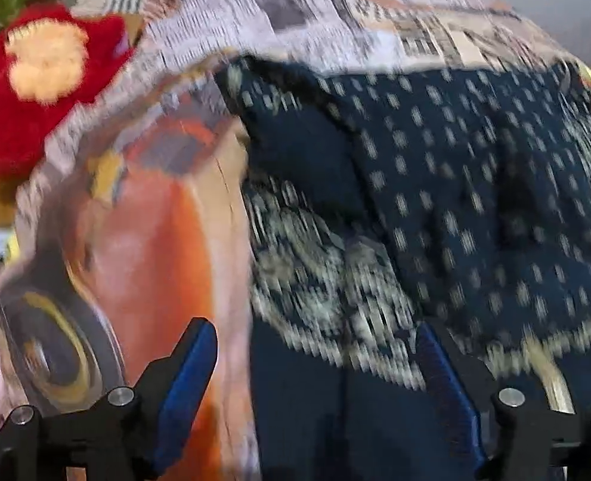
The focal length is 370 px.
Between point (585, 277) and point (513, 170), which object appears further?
point (513, 170)

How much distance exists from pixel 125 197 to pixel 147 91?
0.14 metres

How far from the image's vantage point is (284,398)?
24.0cm

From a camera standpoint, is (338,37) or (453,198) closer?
(453,198)

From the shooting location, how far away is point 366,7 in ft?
1.68

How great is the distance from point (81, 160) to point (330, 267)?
8.65 inches

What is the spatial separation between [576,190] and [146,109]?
15.77 inches

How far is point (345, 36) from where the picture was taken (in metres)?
0.40

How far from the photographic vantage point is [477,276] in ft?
0.80

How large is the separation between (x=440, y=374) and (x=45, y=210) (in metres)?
0.28

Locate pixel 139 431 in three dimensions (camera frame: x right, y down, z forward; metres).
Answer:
(-0.035, 0.042, 0.067)

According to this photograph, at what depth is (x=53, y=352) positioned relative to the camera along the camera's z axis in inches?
7.63

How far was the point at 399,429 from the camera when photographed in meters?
0.21

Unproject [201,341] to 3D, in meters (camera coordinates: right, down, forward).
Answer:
(-0.027, 0.029, 0.100)

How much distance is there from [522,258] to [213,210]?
23.8 cm

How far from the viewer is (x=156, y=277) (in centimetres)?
22.8

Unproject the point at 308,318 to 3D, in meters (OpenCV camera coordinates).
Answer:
(0.009, 0.059, 0.269)

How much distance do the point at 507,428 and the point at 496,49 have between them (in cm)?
50.7

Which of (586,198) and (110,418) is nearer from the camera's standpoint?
(110,418)

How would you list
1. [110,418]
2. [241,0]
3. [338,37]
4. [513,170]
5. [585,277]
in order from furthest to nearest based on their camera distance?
[241,0]
[338,37]
[513,170]
[585,277]
[110,418]

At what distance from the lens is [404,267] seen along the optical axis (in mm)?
284

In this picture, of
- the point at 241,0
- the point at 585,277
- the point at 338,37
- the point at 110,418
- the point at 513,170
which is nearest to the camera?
the point at 110,418

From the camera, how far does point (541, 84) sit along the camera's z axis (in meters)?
0.33
